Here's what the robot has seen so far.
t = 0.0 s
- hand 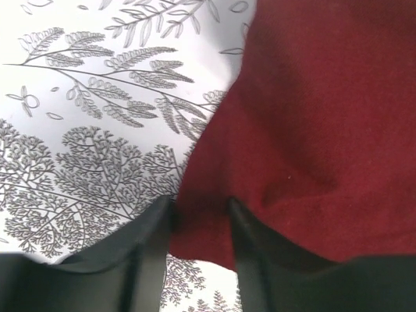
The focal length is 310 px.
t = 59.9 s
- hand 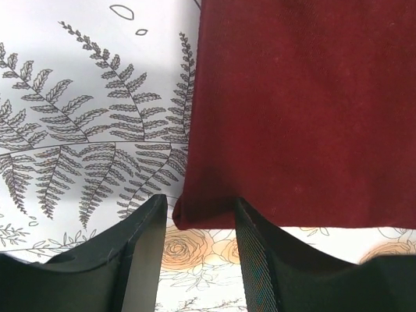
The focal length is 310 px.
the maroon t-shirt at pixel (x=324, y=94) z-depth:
127 mm
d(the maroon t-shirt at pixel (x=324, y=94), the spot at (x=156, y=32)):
71 mm
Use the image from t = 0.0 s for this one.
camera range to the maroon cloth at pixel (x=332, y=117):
119 mm
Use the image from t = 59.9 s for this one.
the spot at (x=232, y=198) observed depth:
153 mm
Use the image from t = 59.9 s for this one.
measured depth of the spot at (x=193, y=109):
127 mm
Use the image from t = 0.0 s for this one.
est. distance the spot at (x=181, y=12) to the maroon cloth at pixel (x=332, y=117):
70 mm
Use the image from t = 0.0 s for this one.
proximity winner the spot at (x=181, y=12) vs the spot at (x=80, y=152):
the spot at (x=181, y=12)
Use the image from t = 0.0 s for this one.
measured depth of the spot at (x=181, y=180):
145 mm
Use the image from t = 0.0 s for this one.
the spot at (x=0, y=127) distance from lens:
133 mm
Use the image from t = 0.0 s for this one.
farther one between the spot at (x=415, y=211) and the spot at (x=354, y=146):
the spot at (x=415, y=211)
